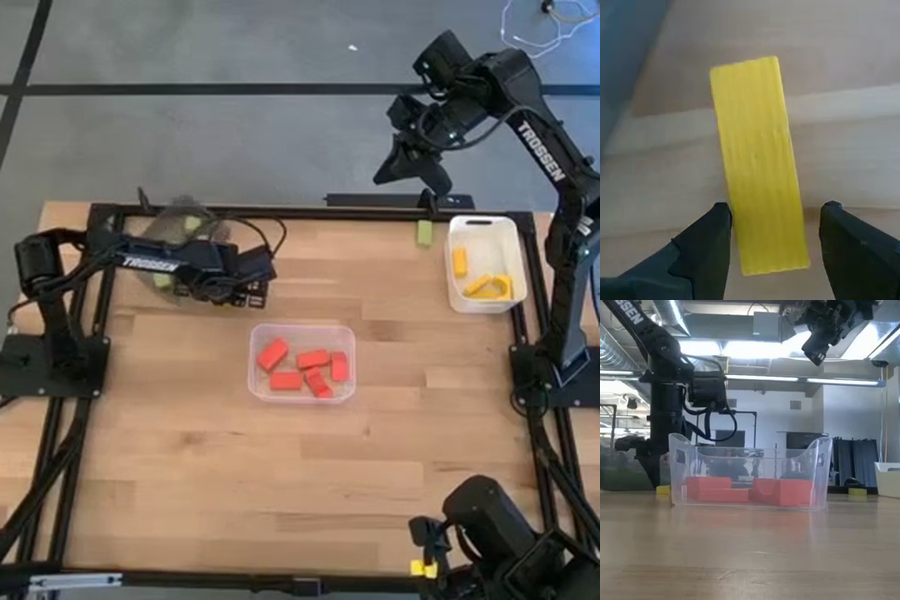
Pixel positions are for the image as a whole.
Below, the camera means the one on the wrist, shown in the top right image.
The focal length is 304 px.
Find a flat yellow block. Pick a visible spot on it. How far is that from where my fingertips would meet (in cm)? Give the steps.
Where the fingertips would meet: at (771, 218), depth ≈ 11.0 cm
Flat yellow block: at (758, 164), depth ≈ 10.3 cm
Forward = object depth − fingertip depth = 10.3 − 11.0 = -0.7 cm
Right of the fingertips ≈ -0.5 cm
Down from the fingertips ≈ -2.0 cm
Distance = √(forward² + right² + down²) = √((-0.7)² + (-0.5)² + (-2.0)²) = 2.2 cm
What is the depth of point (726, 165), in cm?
10.5
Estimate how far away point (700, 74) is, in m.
0.117
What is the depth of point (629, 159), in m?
0.120
